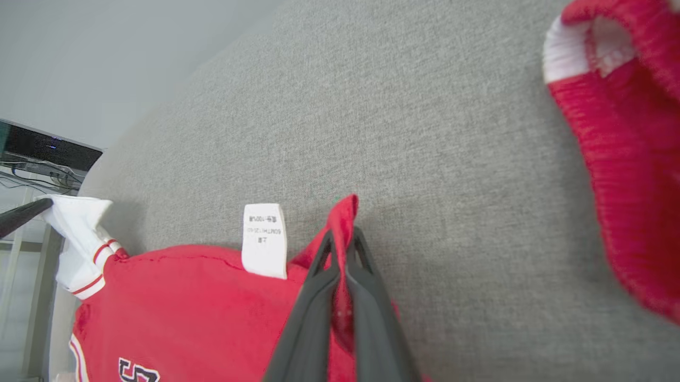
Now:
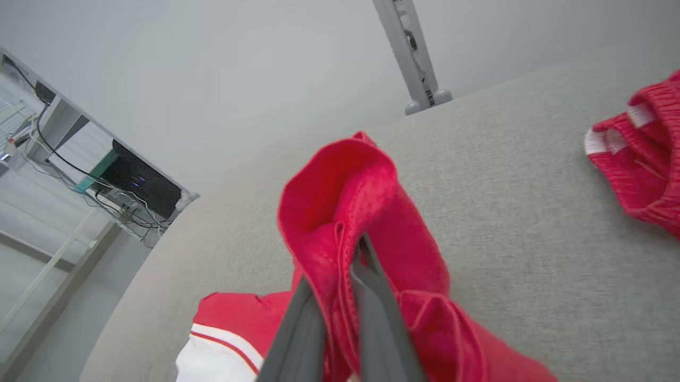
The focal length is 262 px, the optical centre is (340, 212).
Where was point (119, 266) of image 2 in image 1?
hidden
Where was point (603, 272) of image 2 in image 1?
[544, 358]
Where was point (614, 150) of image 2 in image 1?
[606, 67]
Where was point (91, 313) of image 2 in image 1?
hidden
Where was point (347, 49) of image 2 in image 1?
out of view
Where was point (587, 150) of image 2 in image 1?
[549, 73]
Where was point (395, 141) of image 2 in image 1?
[260, 61]
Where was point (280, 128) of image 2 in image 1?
[159, 44]
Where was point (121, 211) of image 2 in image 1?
[54, 181]
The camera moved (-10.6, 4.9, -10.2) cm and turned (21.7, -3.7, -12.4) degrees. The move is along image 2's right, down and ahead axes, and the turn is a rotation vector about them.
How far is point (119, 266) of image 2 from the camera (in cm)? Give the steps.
Match in image 1: hidden, so can't triangulate
Depth ≈ 197.2 cm
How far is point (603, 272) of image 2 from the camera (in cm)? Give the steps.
Match in image 1: (544, 358)
Lens distortion: too large to triangulate
Depth ≈ 15.4 cm
